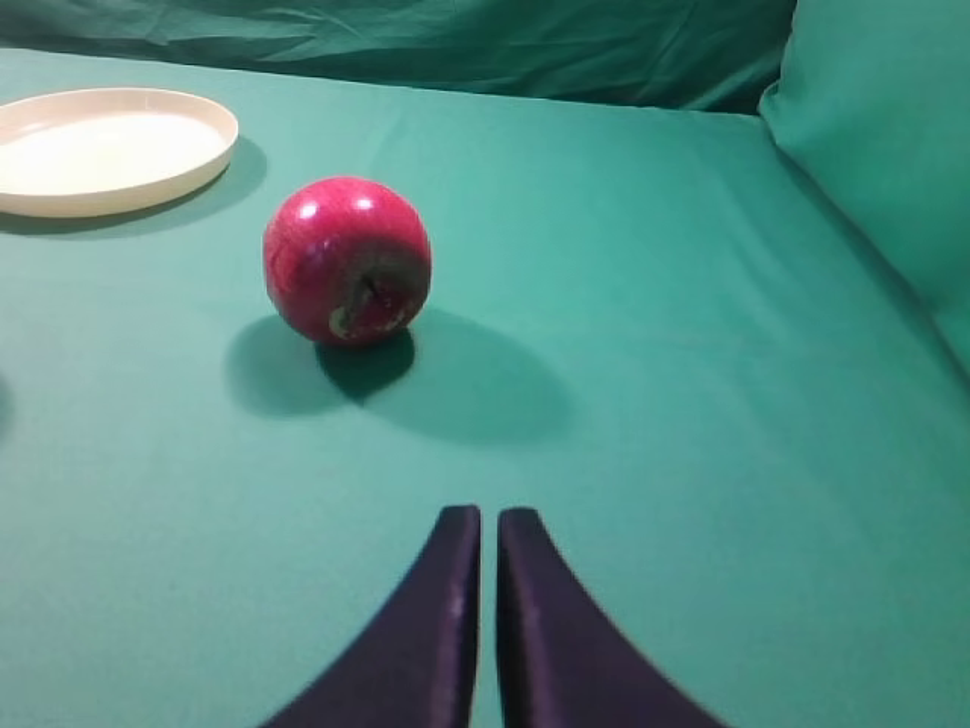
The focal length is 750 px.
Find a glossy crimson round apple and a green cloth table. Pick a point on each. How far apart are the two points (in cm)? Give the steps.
Glossy crimson round apple: at (349, 261), depth ≈ 32.7 cm
Green cloth table: at (726, 457), depth ≈ 33.1 cm
Difference in the image plane ≈ 18.7 cm
Depth difference = 33.1 - 32.7 = 0.4 cm
Distance = √(difference in the image plane² + depth difference²) = √(18.7² + 0.4²) = 18.7 cm
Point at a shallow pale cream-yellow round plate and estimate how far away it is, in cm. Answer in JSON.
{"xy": [109, 150], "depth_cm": 53.3}
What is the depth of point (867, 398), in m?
0.37
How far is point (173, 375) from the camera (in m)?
0.35
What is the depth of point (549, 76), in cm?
70.5
